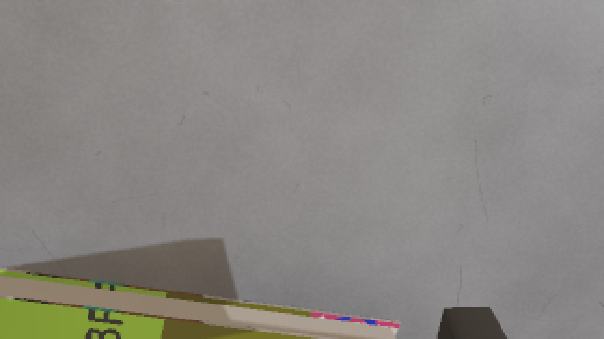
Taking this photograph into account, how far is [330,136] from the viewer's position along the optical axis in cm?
14.0

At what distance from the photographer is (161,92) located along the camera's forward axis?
0.426 feet

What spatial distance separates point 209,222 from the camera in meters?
0.143

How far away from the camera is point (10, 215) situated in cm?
13.4

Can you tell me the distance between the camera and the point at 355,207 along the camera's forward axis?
0.486 ft

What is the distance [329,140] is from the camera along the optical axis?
0.461 ft
